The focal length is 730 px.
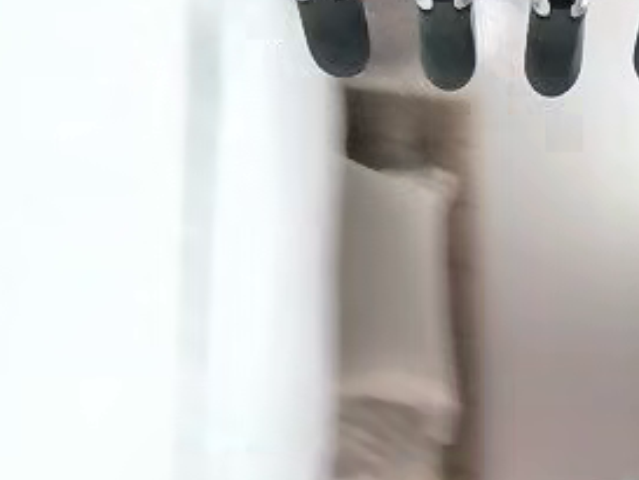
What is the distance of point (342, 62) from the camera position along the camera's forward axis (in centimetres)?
19.0

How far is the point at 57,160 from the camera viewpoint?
2.353 ft

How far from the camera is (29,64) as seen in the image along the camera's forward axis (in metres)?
0.68

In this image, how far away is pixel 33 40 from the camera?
2.244ft

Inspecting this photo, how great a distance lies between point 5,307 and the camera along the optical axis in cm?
64.6
